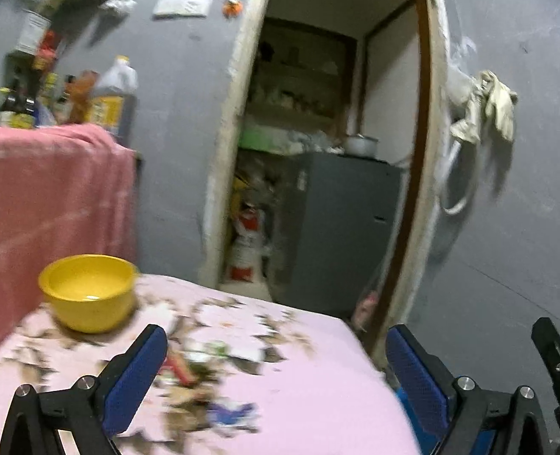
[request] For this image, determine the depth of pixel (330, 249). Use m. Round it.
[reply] 1.18 m
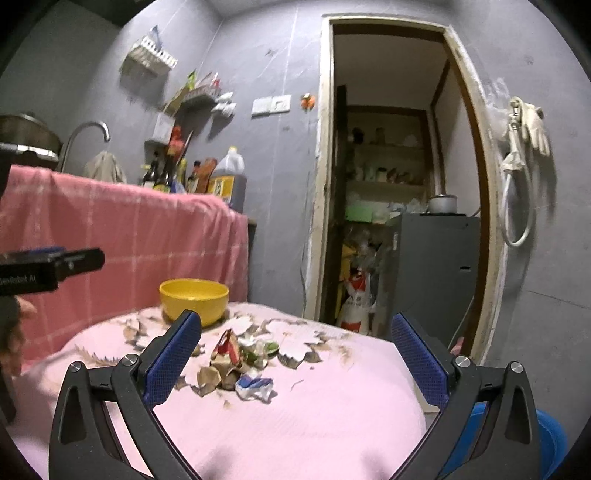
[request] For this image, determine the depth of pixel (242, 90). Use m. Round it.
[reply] 0.87 m
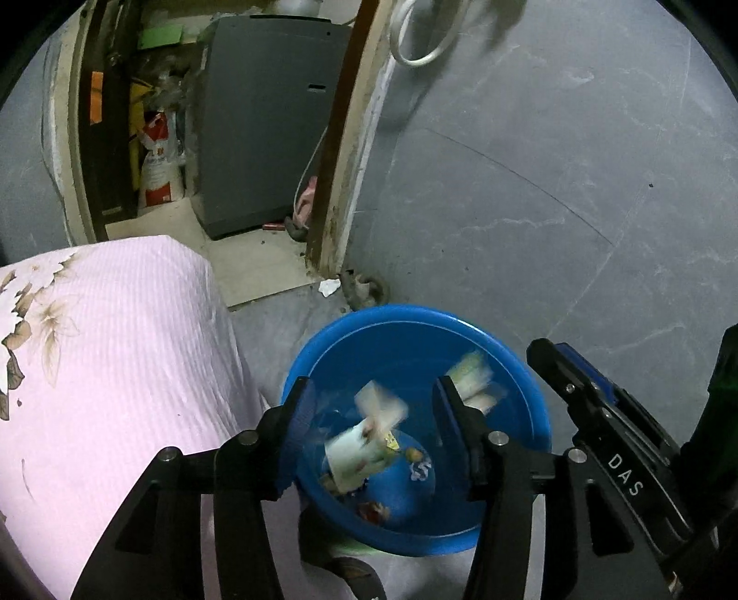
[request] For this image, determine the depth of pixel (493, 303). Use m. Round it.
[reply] 0.60 m
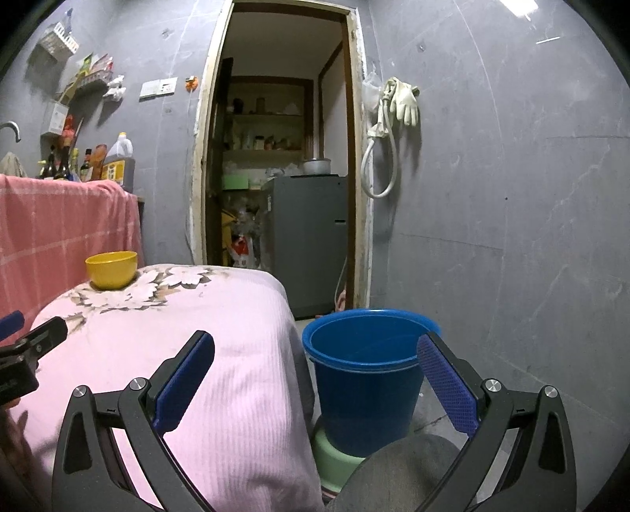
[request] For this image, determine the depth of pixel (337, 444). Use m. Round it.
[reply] 0.41 m
